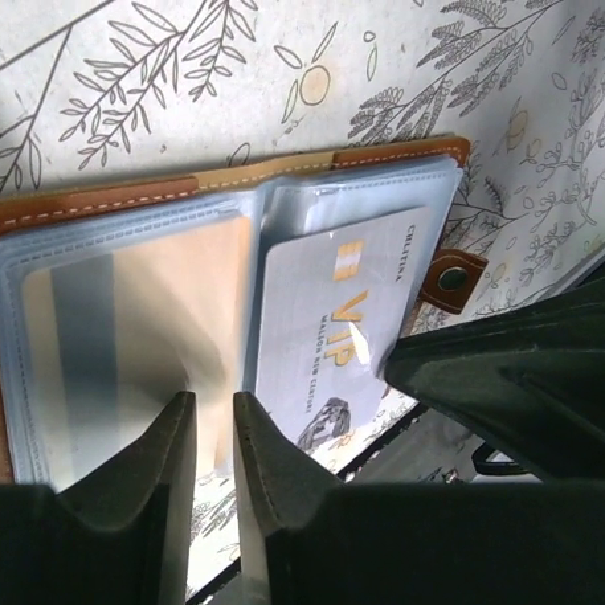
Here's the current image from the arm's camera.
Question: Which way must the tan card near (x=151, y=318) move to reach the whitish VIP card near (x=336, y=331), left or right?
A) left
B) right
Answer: B

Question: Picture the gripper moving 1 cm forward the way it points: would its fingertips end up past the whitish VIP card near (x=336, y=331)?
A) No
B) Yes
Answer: A

